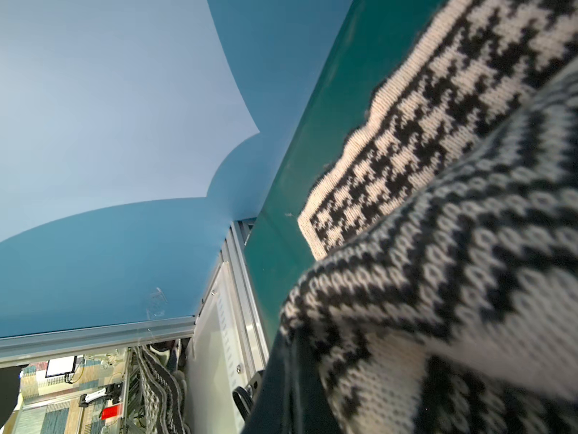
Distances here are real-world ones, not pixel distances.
Q: Distance of point <168, 167> relative to point <192, 379>?
A: 0.443m.
Q: What's the range from the camera to point <236, 268>?
A: 0.402m.
Q: What depth would a depth sensor at the camera report for point <234, 292>?
A: 0.397m.
